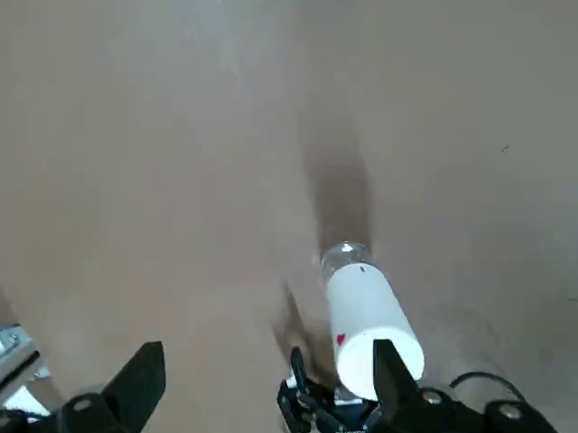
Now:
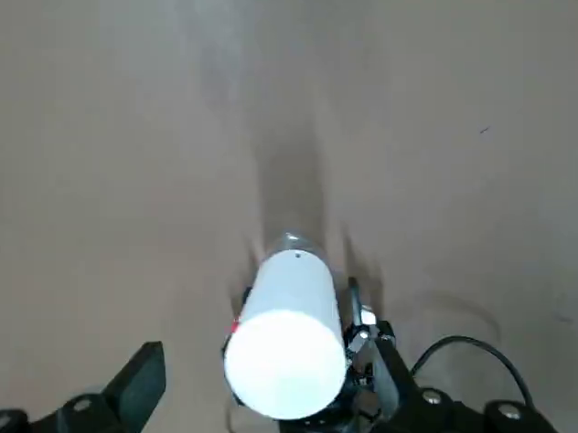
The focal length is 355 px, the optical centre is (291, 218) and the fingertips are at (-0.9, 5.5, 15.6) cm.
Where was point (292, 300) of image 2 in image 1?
[380, 317]
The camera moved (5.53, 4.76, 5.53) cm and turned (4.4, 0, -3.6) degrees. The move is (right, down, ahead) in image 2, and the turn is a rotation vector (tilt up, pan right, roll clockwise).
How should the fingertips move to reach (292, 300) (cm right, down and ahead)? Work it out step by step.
Same point in image 1: (380, 317)
Lens distortion: small
With the camera's turn undone = (380, 317) rotated by (-4.4, 0, 3.6) degrees = (375, 353)
Disparity in x = 375 − 292 = 83 px
Pixels from centre = 375 − 291 = 84 px
Depth = (focal length × move right − pixels from centre × move ahead) ÷ disparity = (355 × 5.53 − 84 × 5.53) ÷ 83 = (1963.15 − 464.52) ÷ 83 = 1498.63 ÷ 83 = 18.1 cm
Right of the camera = (x − centre x) × depth ÷ focal length = (292 − 291) × 18.1 ÷ 355 = 0.1 cm
Down from the camera = (y − centre y) × depth ÷ focal length = (300 − 218) × 18.1 ÷ 355 = 4.2 cm
From the fingertips = (right, down, depth) − fingertips = (0.1, 4.2, 18.1) − (-0.9, 5.5, 15.6) = (1.0, -1.3, 2.5) cm
Would the fingertips close on that exact spot? no
